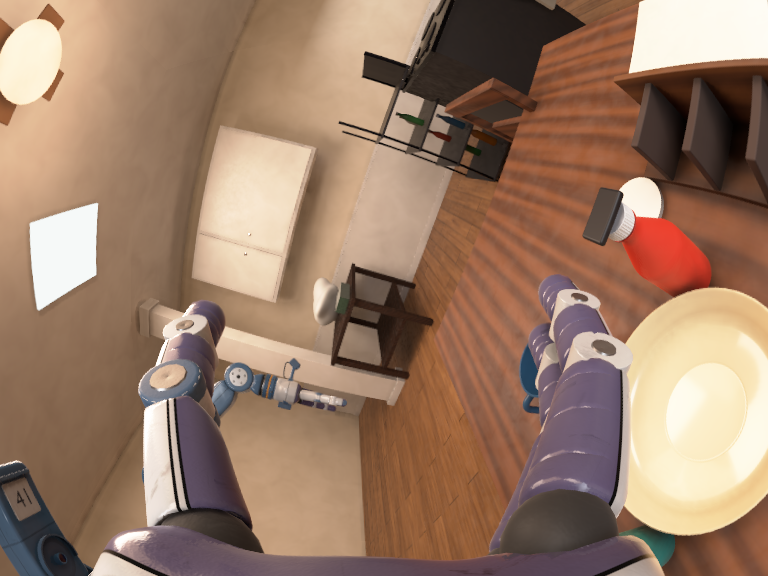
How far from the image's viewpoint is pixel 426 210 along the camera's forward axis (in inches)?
150.51

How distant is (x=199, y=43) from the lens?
2.142 meters

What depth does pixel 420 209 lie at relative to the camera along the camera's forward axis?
3812 mm

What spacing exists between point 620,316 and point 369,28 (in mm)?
4062

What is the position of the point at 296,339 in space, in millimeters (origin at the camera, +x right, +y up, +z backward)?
(-1219, -718, -4345)

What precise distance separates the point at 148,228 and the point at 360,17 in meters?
3.367

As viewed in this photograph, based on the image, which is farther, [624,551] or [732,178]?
[732,178]

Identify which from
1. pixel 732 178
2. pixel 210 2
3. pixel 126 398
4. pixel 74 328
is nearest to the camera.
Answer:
pixel 732 178

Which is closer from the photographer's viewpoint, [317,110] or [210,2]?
[210,2]

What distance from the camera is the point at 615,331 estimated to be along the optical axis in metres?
0.366

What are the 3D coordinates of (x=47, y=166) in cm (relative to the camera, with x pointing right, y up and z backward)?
(-204.9, 74.0, -108.4)

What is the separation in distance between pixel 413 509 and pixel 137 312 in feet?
11.022

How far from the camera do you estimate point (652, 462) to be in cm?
23.1

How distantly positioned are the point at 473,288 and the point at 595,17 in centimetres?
226.6

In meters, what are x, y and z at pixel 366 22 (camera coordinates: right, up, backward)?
(-0.207, 3.139, -2.907)

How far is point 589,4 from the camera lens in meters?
1.351

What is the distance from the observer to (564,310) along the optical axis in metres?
0.094

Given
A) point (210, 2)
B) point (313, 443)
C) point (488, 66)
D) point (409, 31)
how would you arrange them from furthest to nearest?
point (313, 443) > point (409, 31) > point (210, 2) > point (488, 66)

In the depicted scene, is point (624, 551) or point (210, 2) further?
point (210, 2)

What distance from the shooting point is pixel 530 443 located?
0.460 m

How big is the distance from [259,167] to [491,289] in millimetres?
3121

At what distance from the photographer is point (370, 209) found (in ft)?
12.341

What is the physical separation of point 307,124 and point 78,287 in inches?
114.44
